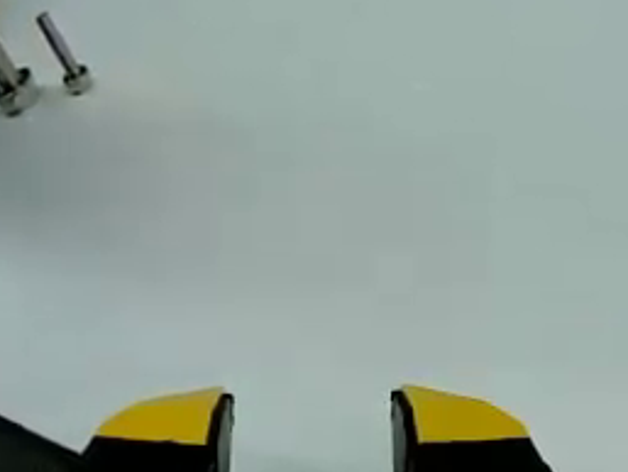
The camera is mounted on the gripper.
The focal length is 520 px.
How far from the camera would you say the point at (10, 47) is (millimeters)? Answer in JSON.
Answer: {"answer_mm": 409}
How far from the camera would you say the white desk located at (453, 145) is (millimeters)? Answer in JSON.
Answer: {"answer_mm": 215}
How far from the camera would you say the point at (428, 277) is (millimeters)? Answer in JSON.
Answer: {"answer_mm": 181}
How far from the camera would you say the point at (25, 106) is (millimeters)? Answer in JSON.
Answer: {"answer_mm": 323}
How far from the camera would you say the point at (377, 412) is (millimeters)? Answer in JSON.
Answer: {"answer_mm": 157}
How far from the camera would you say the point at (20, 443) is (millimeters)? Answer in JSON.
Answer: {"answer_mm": 174}
